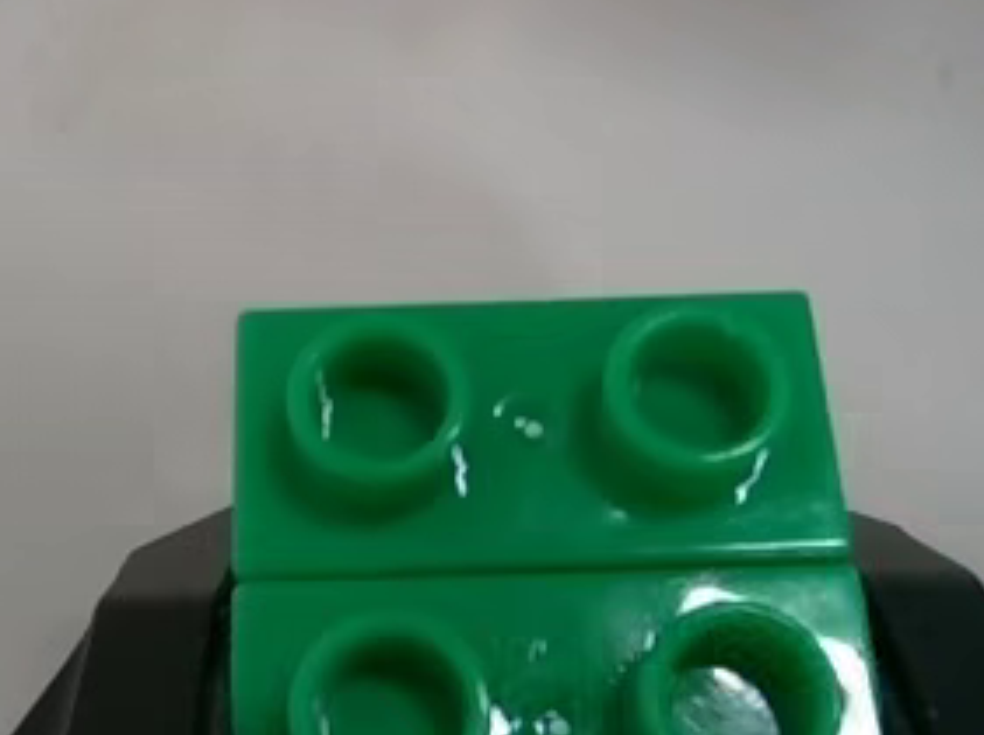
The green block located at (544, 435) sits 7.8 cm from the camera.
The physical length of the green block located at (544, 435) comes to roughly 3.4 cm.
